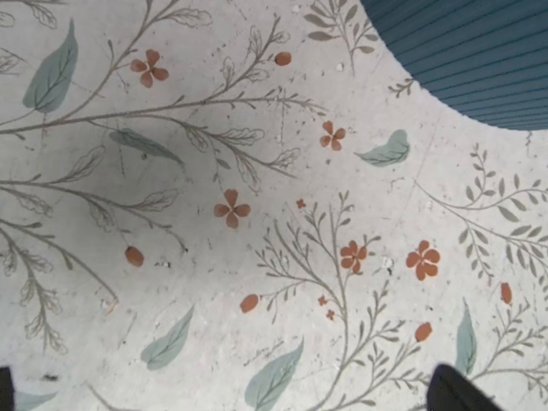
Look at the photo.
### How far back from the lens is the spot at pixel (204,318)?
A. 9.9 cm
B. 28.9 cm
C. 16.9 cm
C.

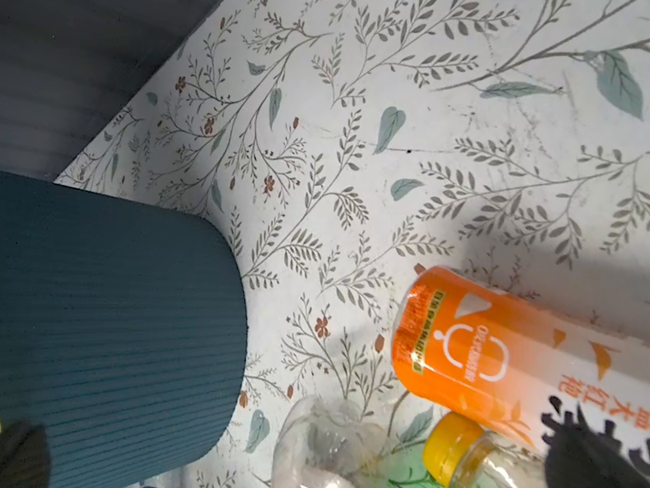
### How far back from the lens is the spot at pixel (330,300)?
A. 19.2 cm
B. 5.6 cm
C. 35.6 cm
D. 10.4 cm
C.

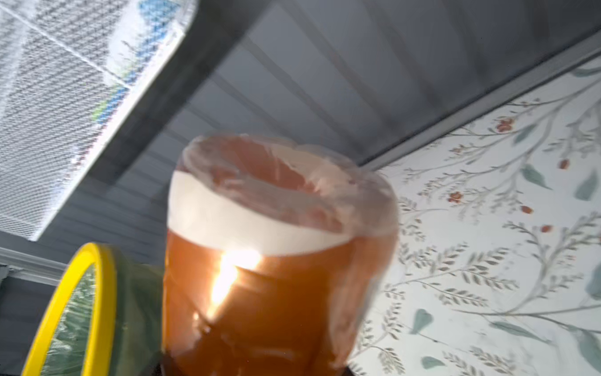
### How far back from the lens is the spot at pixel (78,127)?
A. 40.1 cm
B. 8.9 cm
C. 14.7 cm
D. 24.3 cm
D.

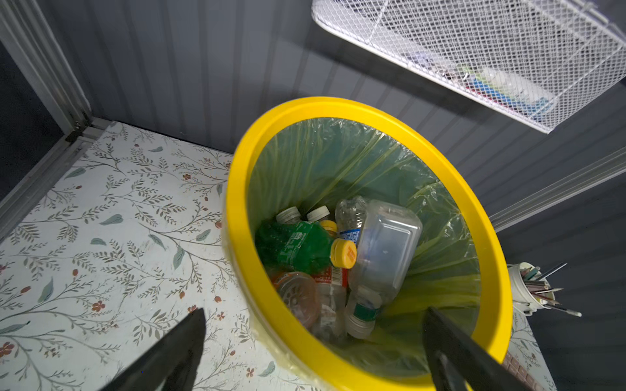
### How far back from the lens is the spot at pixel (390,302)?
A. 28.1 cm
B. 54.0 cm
A.

